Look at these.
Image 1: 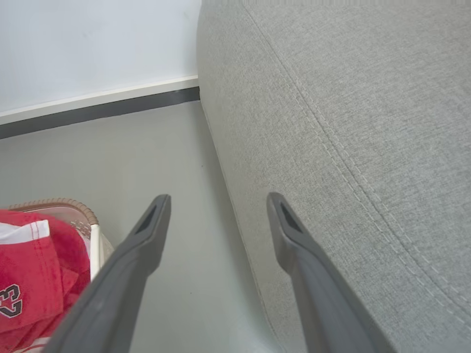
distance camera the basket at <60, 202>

approx. 310 millimeters

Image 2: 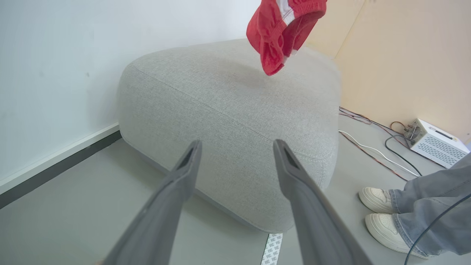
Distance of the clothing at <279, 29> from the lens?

approx. 294 millimeters

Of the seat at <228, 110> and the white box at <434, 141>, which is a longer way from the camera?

the white box

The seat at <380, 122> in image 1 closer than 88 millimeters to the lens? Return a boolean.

false

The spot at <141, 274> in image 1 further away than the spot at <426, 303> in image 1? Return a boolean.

false

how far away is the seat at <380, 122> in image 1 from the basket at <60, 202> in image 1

approx. 370 millimeters

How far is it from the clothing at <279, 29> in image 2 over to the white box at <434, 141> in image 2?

approx. 1297 millimeters

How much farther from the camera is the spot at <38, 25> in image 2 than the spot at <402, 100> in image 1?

166 millimeters

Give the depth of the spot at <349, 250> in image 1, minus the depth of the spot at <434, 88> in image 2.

-845 millimeters

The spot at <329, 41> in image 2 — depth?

approx. 1135 millimeters

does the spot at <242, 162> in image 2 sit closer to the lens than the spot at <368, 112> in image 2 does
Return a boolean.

true

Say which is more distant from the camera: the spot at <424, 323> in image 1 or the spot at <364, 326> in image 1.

the spot at <424, 323> in image 1

